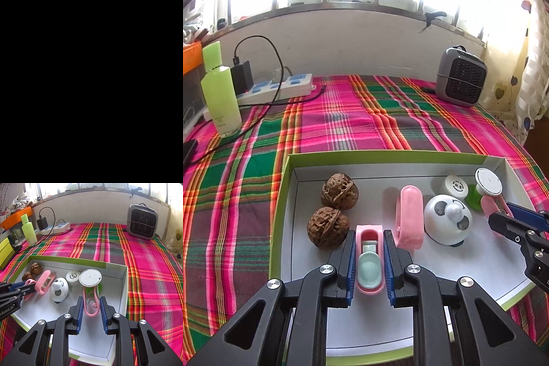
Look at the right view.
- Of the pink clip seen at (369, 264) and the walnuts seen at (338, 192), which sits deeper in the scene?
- That's the walnuts.
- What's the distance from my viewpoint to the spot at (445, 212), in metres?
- 0.126 m, roughly.
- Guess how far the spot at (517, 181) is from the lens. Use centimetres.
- I'd say 14.5 cm.
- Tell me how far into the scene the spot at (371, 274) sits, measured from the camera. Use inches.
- Estimated at 3.6 in.
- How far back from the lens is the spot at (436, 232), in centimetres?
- Looks like 12.6 cm.
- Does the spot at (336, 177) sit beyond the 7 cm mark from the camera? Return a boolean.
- True
